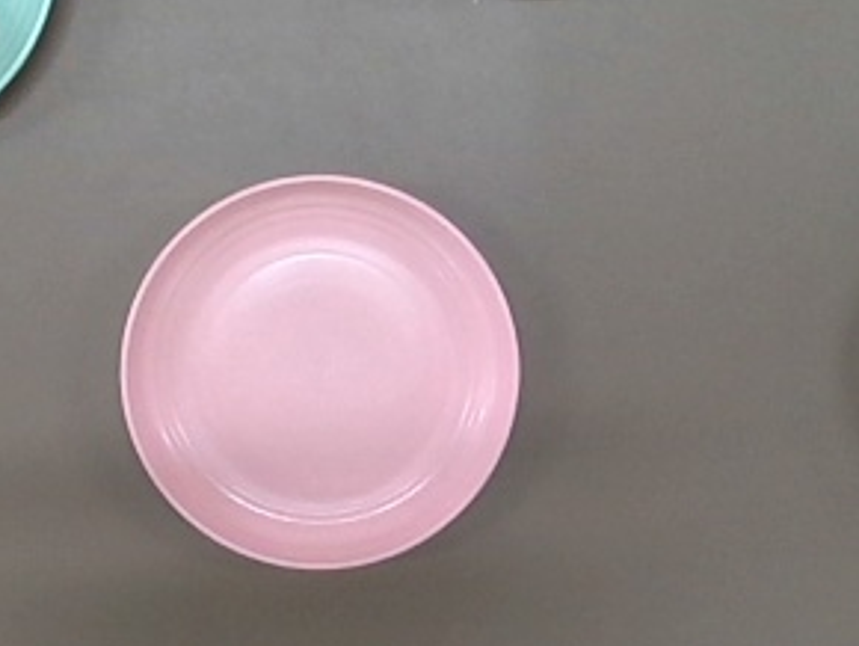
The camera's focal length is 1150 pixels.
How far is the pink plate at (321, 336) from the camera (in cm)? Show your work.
True size: about 19.6 cm
Opposite edges: (122, 371), (516, 371)
Size in the image = 516 - 122 = 394 px
Depth = focal length * true size / size in the image = 1150 * 19.6 / 394 = 57.2 cm
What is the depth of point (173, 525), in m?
0.606
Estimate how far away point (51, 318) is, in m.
0.596
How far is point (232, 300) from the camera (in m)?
0.589
